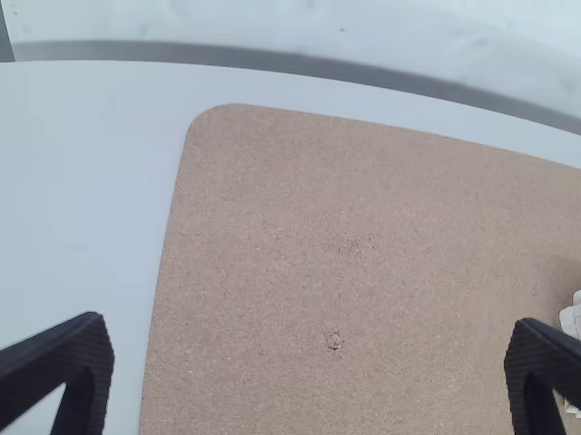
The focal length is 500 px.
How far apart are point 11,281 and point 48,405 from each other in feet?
0.313

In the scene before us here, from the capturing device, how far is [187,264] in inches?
12.99

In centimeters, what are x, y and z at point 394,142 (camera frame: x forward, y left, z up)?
(41.2, -6.8, 7.0)

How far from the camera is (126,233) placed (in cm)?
33.2

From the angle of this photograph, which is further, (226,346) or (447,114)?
(447,114)

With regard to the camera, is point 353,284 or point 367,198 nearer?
point 353,284

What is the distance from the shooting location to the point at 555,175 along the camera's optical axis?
433mm

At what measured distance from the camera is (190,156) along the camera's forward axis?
37.0 cm

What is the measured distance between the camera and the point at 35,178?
0.337 m

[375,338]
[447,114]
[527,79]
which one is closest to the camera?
[375,338]

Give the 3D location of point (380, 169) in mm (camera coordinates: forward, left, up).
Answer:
(395, -54, 45)

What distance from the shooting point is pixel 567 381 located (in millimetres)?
72

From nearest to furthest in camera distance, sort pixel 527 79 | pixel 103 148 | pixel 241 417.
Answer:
1. pixel 241 417
2. pixel 103 148
3. pixel 527 79

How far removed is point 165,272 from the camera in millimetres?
325

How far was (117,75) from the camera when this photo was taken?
15.63 inches

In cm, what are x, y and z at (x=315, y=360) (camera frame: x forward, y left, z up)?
(31.3, -0.2, -8.6)

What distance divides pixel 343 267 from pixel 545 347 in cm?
26.8

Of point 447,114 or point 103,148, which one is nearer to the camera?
point 103,148

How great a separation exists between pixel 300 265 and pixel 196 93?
17.5cm

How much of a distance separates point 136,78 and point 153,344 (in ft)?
0.772

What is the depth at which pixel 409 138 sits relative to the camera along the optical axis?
41.8 cm

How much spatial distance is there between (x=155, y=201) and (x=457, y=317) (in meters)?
0.234

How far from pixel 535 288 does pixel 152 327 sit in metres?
0.292
